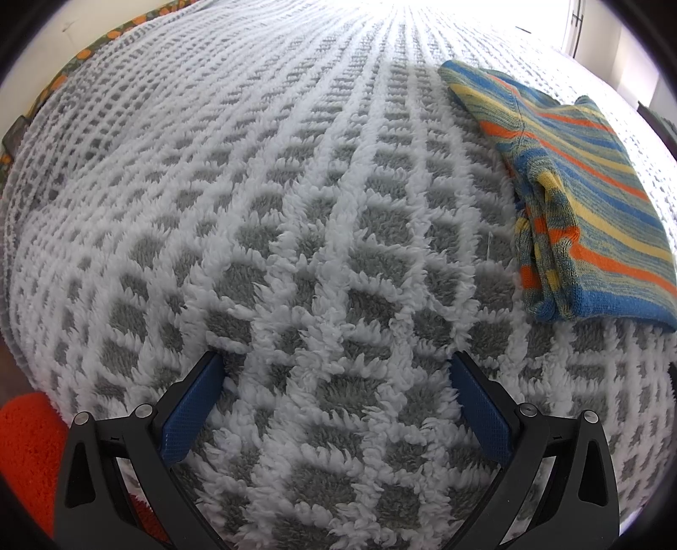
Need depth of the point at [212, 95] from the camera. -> about 10.2 inches
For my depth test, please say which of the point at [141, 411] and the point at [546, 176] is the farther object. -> the point at [546, 176]
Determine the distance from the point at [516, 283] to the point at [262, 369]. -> about 5.3 inches
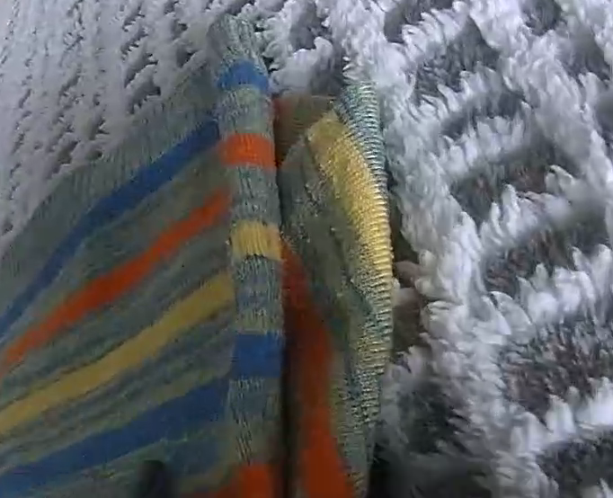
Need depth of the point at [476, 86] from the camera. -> about 5.0 inches
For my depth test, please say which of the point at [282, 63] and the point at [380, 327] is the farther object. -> the point at [282, 63]
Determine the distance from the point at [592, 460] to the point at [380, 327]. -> about 2.1 inches
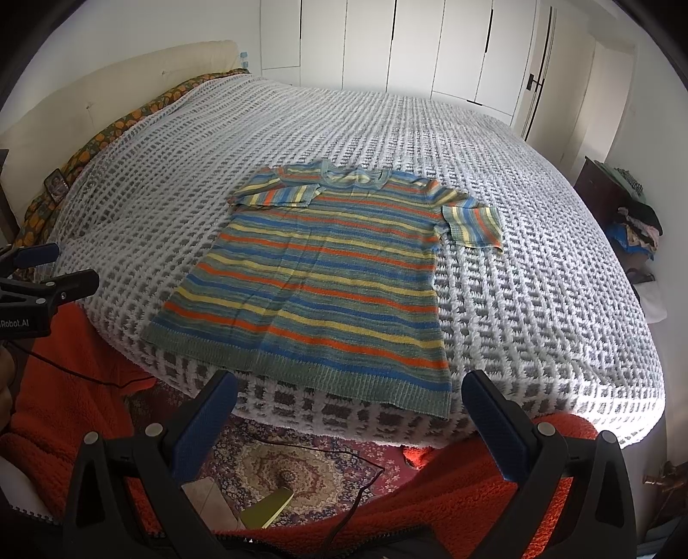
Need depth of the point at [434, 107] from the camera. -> about 59.2 inches
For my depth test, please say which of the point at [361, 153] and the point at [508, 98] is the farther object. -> the point at [508, 98]
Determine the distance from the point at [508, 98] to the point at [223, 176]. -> about 146.6 inches
